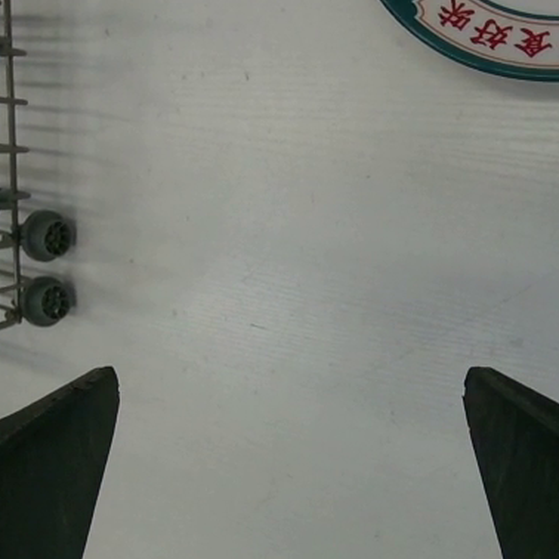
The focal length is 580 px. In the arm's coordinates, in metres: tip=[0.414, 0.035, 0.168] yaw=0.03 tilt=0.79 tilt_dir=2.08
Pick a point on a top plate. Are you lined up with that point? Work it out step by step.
Top plate: pixel (500, 36)
Where the gripper would land if lowered vertically: (434, 282)
Error right in the image: about 0.033 m
Error up in the image: about 0.112 m
Image right, in the arm's axes = (cos(yaw), sin(yaw)) = (cos(0.03), sin(0.03)) = (1.000, 0.030)
Image up, in the arm's axes = (-sin(yaw), cos(yaw)) = (-0.030, 1.000)
Move = error right * image right + error up * image up = 0.033 * (1.000, 0.030) + 0.112 * (-0.030, 1.000) = (0.030, 0.113) m
Target = tip + move = (0.414, 0.035) + (0.030, 0.113) = (0.444, 0.148) m
Length of the move = sqrt(0.030^2 + 0.113^2) = 0.117 m
Lined up (within 0.02 m)? 0.117 >= 0.02, so no
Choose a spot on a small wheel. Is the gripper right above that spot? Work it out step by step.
Small wheel: pixel (46, 234)
Where the gripper would land if lowered vertically: (434, 282)
Error right in the image: about -0.253 m
Error up in the image: about 0.024 m
Image right, in the arm's axes = (cos(yaw), sin(yaw)) = (cos(0.03), sin(0.03)) = (1.000, 0.030)
Image up, in the arm's axes = (-sin(yaw), cos(yaw)) = (-0.030, 1.000)
Move = error right * image right + error up * image up = -0.253 * (1.000, 0.030) + 0.024 * (-0.030, 1.000) = (-0.254, 0.016) m
Target = tip + move = (0.414, 0.035) + (-0.254, 0.016) = (0.160, 0.051) m
Length of the move = sqrt((-0.254)^2 + 0.016^2) = 0.255 m
Lined up (within 0.02 m)? 0.255 >= 0.02, so no
